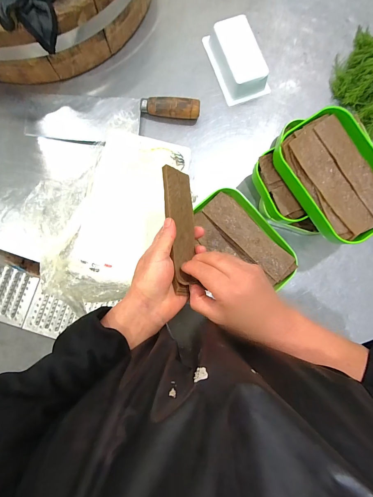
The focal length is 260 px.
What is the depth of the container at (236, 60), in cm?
47.1
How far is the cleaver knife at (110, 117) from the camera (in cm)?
45.4
